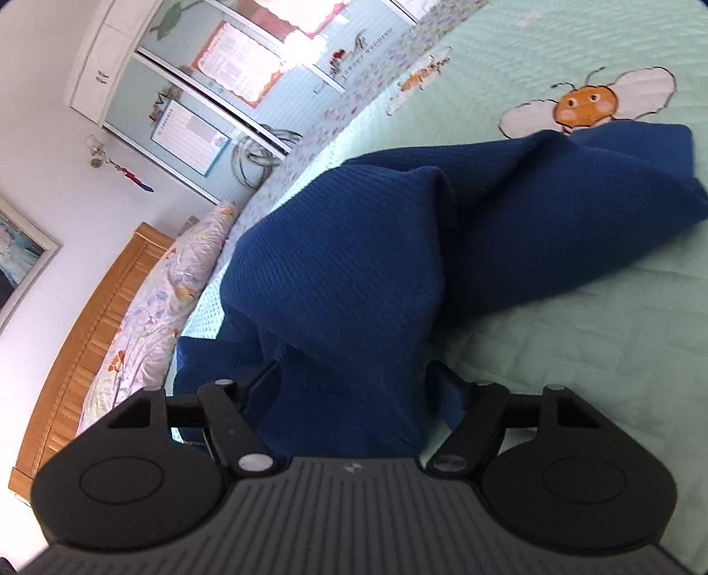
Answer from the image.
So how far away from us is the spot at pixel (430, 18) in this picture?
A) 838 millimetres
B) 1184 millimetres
A
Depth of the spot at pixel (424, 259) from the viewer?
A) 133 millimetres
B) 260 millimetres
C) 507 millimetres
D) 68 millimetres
A
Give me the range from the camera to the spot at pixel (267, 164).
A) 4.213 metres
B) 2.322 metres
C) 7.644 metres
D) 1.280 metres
B
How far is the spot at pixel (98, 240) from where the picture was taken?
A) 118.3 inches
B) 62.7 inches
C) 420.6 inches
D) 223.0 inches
B
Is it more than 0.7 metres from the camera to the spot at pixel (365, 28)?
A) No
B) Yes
B
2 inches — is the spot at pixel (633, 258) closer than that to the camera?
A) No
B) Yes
A
